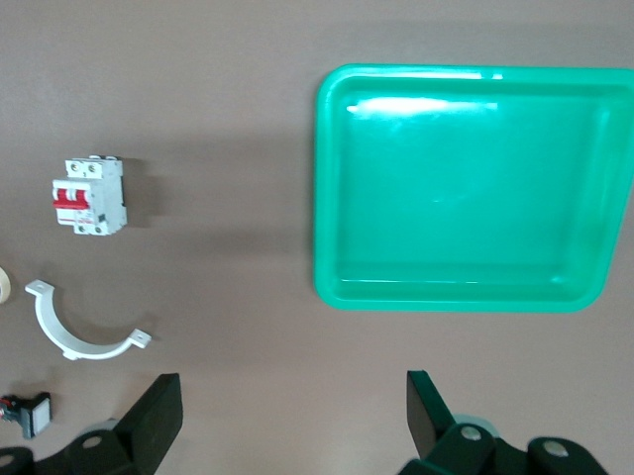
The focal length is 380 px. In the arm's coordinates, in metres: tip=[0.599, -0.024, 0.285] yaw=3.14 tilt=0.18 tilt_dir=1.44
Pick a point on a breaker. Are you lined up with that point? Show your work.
Breaker: at (89, 203)
Going straight down, the gripper lands at: (312, 218)
Gap right in the picture: about -0.216 m
Gap up in the picture: about 0.033 m
Picture right, in the arm's axes = (cos(yaw), sin(yaw)) = (cos(3.14), sin(3.14)) = (-1.000, 0.002)
Picture up, in the arm's axes = (-sin(yaw), cos(yaw)) = (-0.002, -1.000)
Move = gap right * picture right + gap up * picture up = -0.216 * (-1.000, 0.002) + 0.033 * (-0.002, -1.000) = (0.216, -0.033) m
Target = tip + move = (0.599, -0.024) + (0.216, -0.033) = (0.815, -0.057) m
Distance to move = sqrt(0.216^2 + (-0.033)^2) = 0.219 m
Lined up (within 0.02 m)? 0.219 >= 0.02, so no
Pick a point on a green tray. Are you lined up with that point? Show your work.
Green tray: at (472, 183)
Going straight down, the gripper lands at: (312, 218)
Gap right in the picture: about 0.178 m
Gap up in the picture: about 0.038 m
Picture right, in the arm's axes = (cos(yaw), sin(yaw)) = (cos(3.14), sin(3.14)) = (-1.000, 0.002)
Picture up, in the arm's axes = (-sin(yaw), cos(yaw)) = (-0.002, -1.000)
Move = gap right * picture right + gap up * picture up = 0.178 * (-1.000, 0.002) + 0.038 * (-0.002, -1.000) = (-0.178, -0.038) m
Target = tip + move = (0.599, -0.024) + (-0.178, -0.038) = (0.421, -0.062) m
Distance to move = sqrt((-0.178)^2 + (-0.038)^2) = 0.182 m
Lined up (within 0.02 m)? 0.182 >= 0.02, so no
